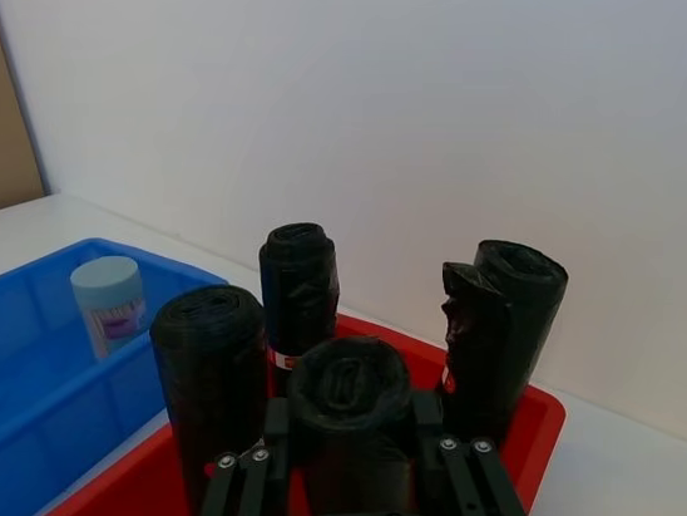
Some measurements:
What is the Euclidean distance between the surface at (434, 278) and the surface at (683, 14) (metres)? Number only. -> 0.246
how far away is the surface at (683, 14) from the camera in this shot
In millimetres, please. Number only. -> 261
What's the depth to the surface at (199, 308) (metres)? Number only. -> 0.195
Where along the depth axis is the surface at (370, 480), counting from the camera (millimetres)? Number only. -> 145
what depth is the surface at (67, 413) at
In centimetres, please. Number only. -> 29.6
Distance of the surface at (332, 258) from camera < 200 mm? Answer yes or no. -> no
